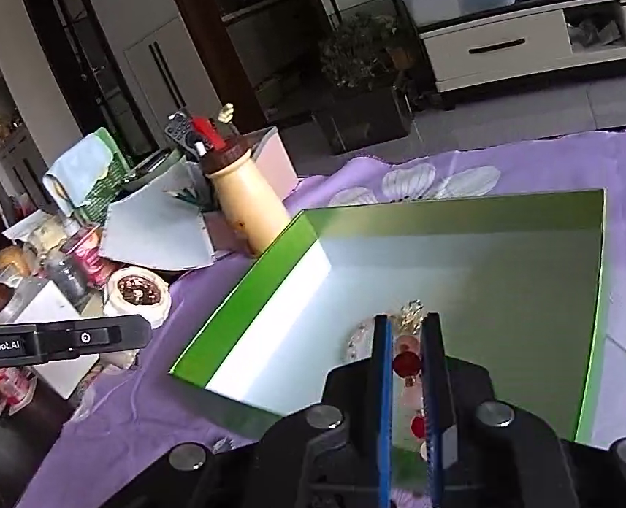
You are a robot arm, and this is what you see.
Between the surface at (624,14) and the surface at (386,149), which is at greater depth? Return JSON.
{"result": "surface at (386,149)"}
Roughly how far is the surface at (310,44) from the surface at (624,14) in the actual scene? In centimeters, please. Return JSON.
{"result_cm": 284}
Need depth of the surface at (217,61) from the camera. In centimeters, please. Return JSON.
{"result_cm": 260}
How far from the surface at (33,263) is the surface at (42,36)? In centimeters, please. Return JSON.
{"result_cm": 365}
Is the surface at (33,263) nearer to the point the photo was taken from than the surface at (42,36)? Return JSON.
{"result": true}
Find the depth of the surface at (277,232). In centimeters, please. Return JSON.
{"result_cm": 54}
